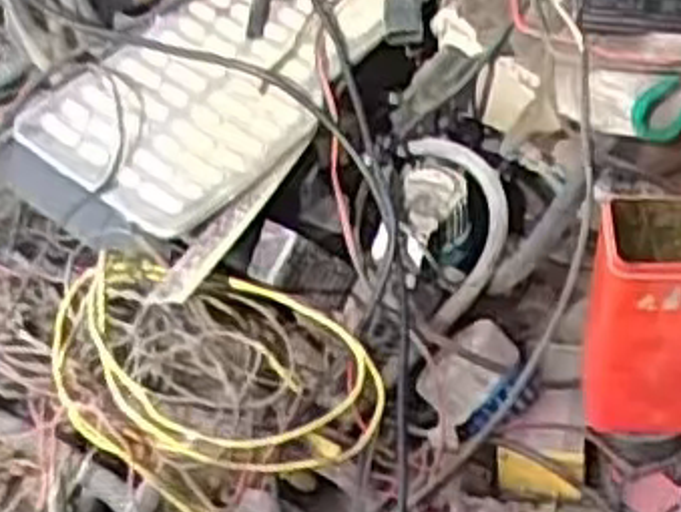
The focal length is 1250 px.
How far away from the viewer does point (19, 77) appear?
93.3cm

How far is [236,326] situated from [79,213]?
117 millimetres

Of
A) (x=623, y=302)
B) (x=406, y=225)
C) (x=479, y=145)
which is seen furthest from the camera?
(x=479, y=145)

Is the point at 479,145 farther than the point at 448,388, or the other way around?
the point at 479,145

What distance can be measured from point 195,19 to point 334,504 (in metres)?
0.32

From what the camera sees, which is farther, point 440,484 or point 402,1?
point 402,1

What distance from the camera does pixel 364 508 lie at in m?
0.73

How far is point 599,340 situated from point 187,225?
0.834 feet

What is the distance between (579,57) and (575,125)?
1.65 inches

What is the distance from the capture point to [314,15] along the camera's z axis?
821 millimetres

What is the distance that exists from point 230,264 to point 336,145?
106 millimetres

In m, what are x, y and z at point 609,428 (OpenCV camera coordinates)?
(0.172, 0.111, 0.787)

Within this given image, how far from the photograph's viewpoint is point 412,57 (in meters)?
0.88

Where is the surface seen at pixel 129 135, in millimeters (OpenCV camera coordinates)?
(-126, -72, 763)

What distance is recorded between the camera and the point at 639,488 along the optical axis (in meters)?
0.77

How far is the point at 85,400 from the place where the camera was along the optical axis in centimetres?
73.4

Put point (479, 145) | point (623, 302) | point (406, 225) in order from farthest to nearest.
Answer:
1. point (479, 145)
2. point (406, 225)
3. point (623, 302)

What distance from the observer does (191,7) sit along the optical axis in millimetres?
827

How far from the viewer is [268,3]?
0.84 metres

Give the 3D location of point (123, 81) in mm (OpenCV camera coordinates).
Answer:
(-134, -109, 791)

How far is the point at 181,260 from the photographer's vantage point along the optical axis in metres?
0.72
